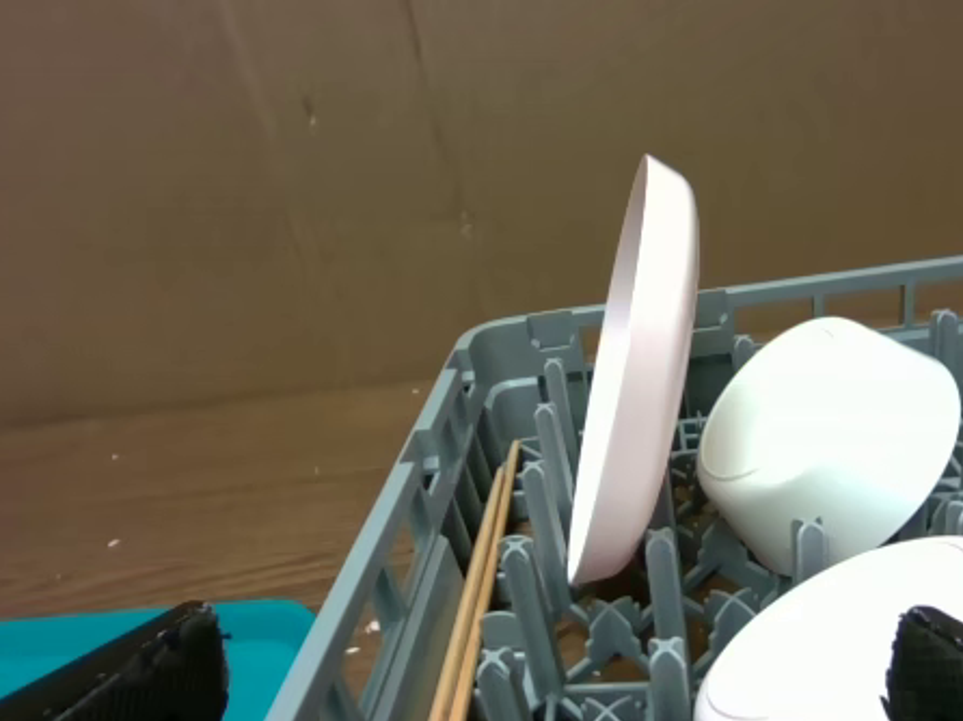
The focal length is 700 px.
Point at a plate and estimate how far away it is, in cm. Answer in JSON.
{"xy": [640, 370], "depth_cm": 21.9}
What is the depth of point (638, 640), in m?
0.311
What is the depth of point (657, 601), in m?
0.257
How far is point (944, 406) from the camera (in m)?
0.272
